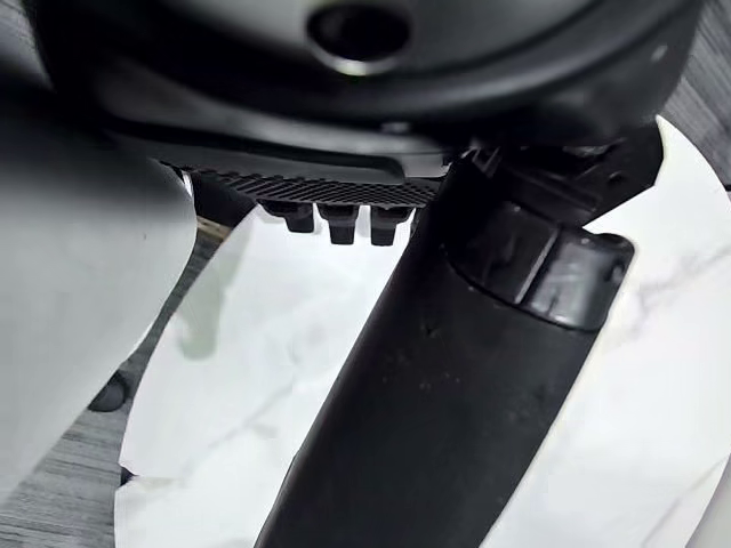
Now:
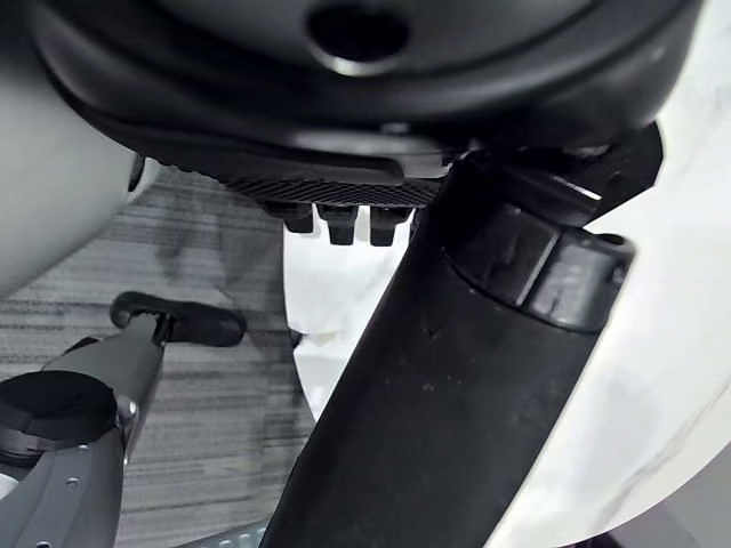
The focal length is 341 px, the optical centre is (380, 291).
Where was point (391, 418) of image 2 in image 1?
moved
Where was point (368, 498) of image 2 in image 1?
moved
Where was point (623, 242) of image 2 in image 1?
on the gripper
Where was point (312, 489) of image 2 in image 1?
on the gripper
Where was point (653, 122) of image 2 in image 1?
on the gripper
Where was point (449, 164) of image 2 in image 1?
on the gripper
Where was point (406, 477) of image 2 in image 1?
moved
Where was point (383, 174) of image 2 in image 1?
on the gripper
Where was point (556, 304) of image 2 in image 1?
moved
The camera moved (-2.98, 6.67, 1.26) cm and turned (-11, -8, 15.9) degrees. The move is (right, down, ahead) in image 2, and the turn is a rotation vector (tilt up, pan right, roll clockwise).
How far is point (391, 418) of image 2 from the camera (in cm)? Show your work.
In image 1: it moved, so can't triangulate
Estimated depth ≈ 6.7 cm
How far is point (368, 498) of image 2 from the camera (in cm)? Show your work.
In image 1: it moved, so can't triangulate
Estimated depth ≈ 6.9 cm
